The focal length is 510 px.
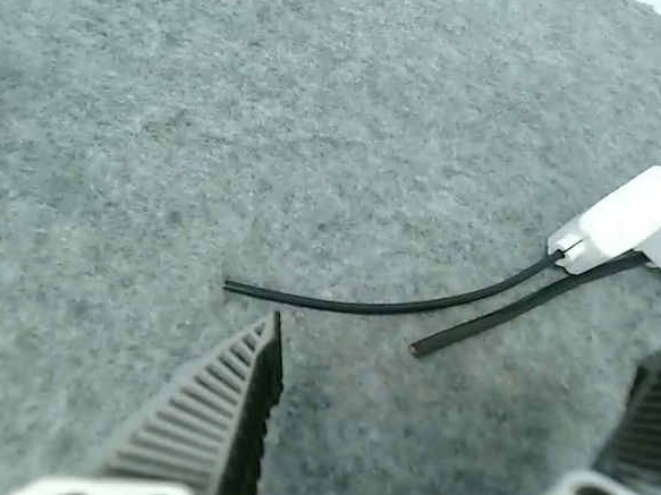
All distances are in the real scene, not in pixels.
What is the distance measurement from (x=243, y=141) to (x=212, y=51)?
0.167 feet

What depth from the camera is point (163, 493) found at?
0.072m

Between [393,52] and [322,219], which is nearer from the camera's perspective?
[322,219]

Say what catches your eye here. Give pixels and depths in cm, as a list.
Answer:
- white connector (621, 222): 19.2 cm

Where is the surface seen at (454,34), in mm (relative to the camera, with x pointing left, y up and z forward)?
(-67, 115, 274)

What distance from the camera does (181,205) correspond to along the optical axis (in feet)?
0.603

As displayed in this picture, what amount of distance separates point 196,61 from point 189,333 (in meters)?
0.122

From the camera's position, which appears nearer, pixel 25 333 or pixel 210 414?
pixel 210 414

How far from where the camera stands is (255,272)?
0.584 ft

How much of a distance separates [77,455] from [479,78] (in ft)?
0.778

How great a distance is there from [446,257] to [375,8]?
14.8 centimetres

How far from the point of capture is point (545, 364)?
0.189 meters

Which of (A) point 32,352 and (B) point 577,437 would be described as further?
(B) point 577,437

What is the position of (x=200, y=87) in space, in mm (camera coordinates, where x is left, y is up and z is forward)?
(54, 67, 213)

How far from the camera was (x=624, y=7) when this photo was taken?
33.7 cm

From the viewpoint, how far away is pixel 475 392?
177 mm

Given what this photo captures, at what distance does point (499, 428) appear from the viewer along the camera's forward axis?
173 millimetres

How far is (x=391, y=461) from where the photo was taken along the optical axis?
0.159 meters
